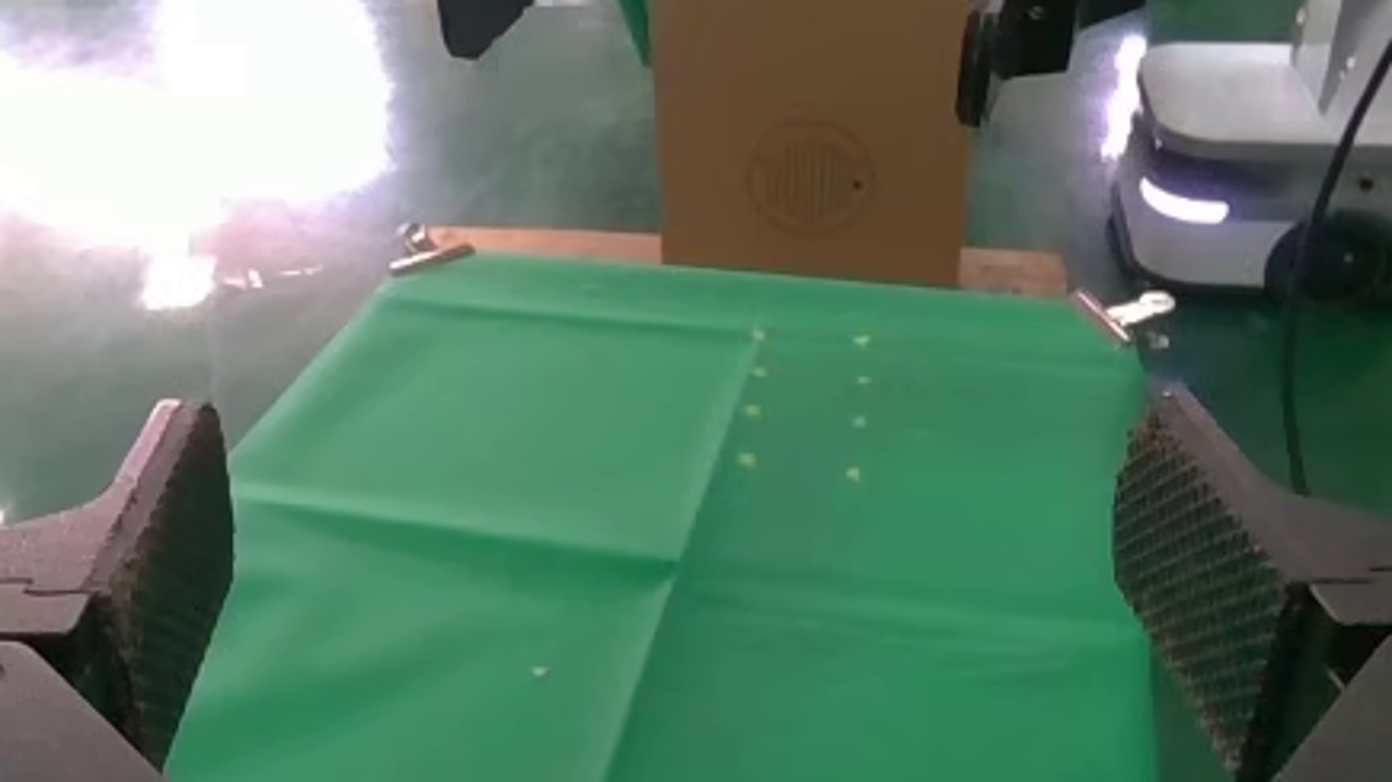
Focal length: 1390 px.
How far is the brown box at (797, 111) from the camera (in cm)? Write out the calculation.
True size ~ 35.2 cm
Edges: (658, 101), (963, 124)
Size in pixels = sqrt((963 - 658)**2 + (124 - 101)**2) = 306 px
Distance from the camera = focal length * true size / size in pixels = 1390 * 35.2 / 306 = 159.9 cm
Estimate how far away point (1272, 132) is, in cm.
213.1
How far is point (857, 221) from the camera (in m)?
1.680
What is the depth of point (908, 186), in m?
1.645
